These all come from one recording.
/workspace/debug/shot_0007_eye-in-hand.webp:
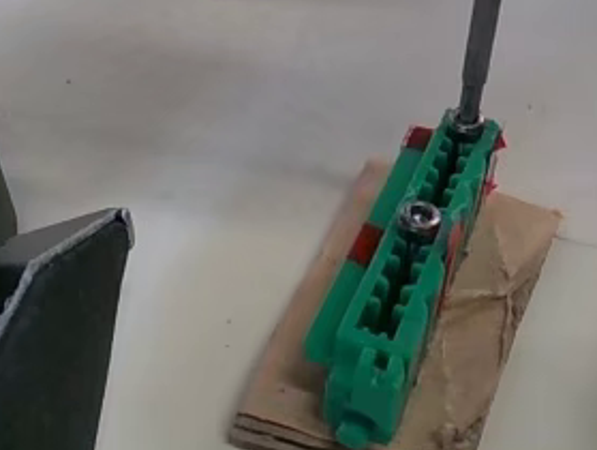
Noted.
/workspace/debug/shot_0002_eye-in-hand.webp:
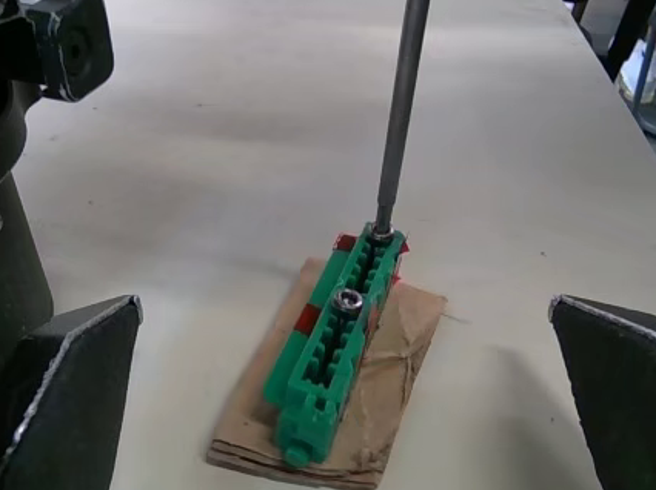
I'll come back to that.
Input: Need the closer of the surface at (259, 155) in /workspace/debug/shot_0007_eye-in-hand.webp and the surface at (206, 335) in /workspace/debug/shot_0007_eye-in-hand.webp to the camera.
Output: surface at (206, 335) in /workspace/debug/shot_0007_eye-in-hand.webp
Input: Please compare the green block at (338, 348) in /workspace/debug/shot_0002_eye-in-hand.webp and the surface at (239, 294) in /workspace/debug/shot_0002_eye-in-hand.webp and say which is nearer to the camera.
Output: green block at (338, 348) in /workspace/debug/shot_0002_eye-in-hand.webp
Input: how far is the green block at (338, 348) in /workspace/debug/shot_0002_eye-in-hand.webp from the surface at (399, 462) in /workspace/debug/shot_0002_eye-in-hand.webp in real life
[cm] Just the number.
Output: 2.1
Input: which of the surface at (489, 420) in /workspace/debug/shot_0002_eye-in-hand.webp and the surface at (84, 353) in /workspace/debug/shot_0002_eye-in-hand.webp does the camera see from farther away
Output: surface at (489, 420) in /workspace/debug/shot_0002_eye-in-hand.webp
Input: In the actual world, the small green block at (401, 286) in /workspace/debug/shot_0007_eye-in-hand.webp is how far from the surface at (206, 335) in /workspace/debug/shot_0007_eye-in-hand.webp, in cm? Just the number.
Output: 2.7
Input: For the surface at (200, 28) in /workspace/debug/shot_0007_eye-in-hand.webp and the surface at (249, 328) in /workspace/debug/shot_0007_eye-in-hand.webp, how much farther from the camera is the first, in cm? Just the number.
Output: 5.1
